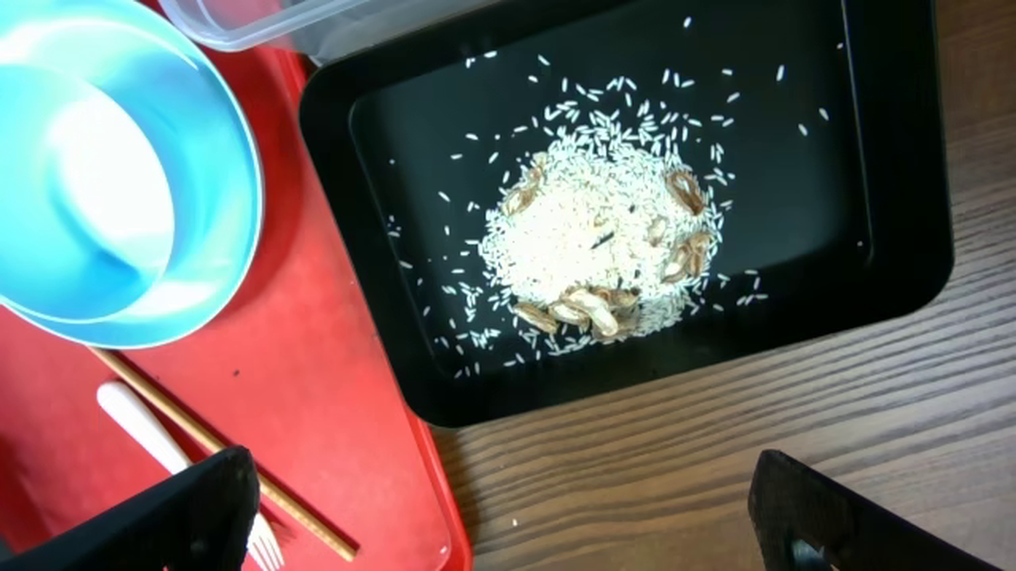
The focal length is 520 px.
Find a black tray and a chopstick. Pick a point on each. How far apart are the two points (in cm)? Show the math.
Black tray: pixel (837, 227), depth ≈ 26.9 cm
Chopstick: pixel (199, 433), depth ≈ 31.5 cm
Difference across the image ≈ 38.4 cm
Depth difference = 31.5 - 26.9 = 4.6 cm
Straight-line distance = √(difference across the image² + depth difference²) = √(38.4² + 4.6²) = 38.7 cm
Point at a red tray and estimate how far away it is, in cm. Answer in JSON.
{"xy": [280, 375], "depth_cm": 30.8}
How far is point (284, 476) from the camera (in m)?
0.33
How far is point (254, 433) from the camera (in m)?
0.32
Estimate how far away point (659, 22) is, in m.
0.25
